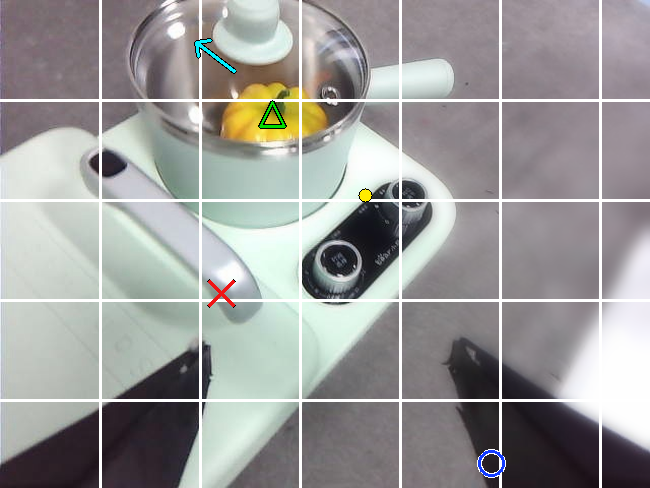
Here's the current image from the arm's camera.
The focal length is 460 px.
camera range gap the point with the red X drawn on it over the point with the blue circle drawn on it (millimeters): 157
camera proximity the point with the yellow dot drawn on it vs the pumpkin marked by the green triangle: pumpkin marked by the green triangle
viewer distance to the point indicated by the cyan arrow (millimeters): 313
